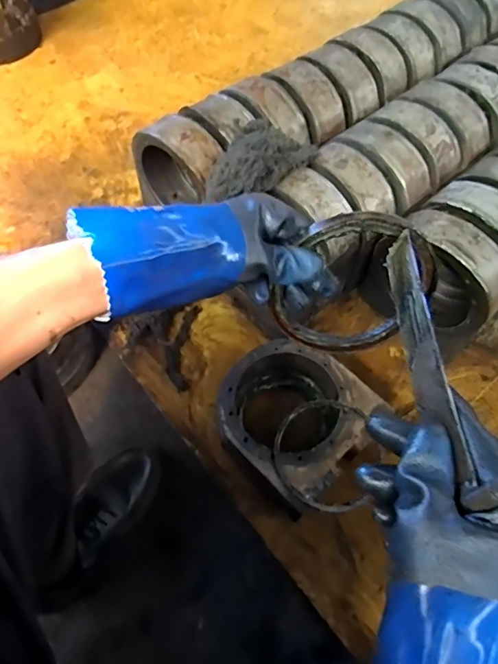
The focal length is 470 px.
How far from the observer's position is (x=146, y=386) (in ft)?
2.939

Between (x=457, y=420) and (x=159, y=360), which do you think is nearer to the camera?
(x=457, y=420)

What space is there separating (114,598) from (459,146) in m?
1.034

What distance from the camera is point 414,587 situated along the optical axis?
0.779 ft

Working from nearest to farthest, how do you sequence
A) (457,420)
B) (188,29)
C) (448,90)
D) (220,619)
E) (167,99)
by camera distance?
1. (457,420)
2. (220,619)
3. (448,90)
4. (167,99)
5. (188,29)

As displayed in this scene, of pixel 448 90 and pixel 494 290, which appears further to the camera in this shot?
pixel 448 90

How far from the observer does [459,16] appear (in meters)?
1.166

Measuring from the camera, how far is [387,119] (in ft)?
3.089

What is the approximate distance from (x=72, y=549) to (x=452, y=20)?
1.387m

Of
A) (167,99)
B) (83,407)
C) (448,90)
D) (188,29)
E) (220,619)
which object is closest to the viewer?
(220,619)

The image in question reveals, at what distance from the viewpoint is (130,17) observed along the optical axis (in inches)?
60.07

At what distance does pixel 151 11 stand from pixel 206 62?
1.033 ft

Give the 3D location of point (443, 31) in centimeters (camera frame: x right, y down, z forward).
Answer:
(46.1, -71.2, 112.2)

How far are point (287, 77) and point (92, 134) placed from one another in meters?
0.571

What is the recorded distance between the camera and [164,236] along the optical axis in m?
0.339

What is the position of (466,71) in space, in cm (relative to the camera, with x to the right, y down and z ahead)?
(47.0, -56.3, 102.4)

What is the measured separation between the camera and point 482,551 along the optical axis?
0.232 metres

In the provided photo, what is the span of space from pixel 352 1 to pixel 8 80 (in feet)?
3.759

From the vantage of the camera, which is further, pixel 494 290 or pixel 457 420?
pixel 494 290

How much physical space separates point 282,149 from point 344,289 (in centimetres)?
31.5

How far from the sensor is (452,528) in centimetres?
23.9

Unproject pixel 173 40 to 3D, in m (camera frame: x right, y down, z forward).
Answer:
(-0.237, -0.912, 1.478)

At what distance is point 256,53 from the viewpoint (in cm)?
146.6
